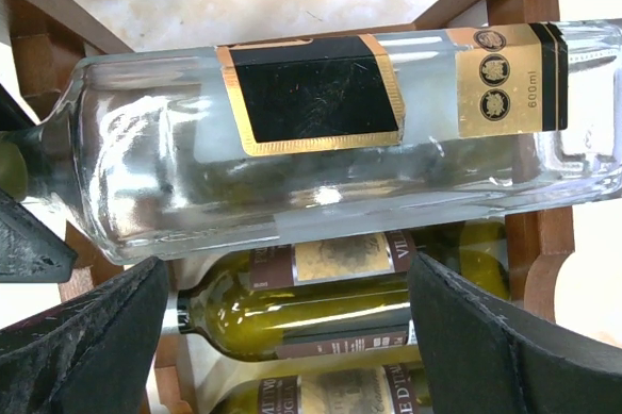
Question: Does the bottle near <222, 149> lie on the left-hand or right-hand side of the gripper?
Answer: left

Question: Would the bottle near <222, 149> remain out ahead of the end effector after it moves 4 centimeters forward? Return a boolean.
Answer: False

